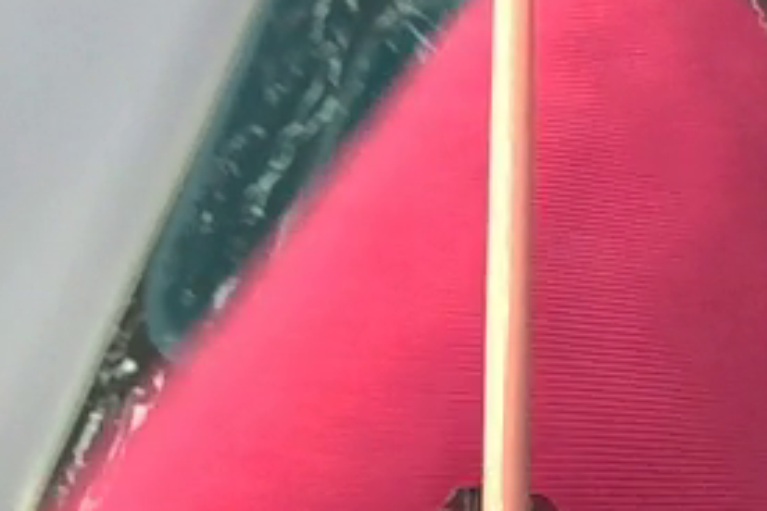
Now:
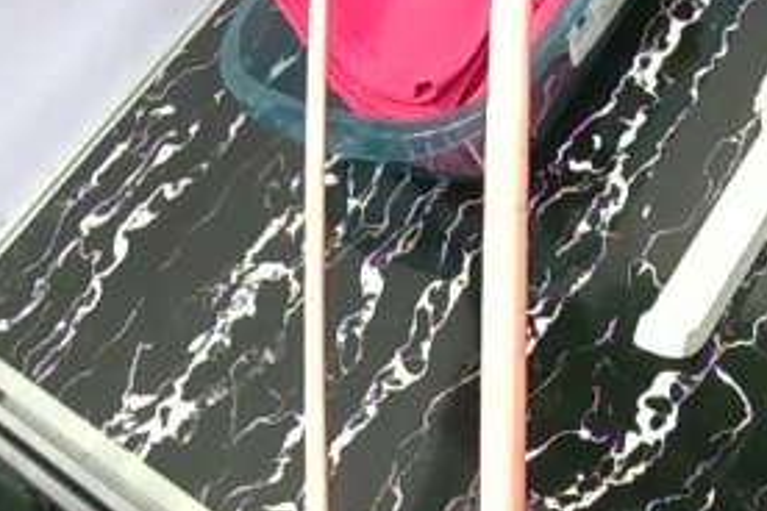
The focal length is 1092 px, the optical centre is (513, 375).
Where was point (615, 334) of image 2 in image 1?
out of view
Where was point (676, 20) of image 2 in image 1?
hidden
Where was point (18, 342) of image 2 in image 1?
out of view
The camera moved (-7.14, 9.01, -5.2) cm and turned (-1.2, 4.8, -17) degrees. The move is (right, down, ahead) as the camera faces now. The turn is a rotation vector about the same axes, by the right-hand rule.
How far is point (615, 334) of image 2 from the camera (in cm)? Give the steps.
In image 1: out of view, so can't triangulate
Depth ≈ 62.2 cm
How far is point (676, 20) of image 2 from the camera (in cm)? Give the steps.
In image 1: hidden, so can't triangulate
Depth ≈ 72.8 cm
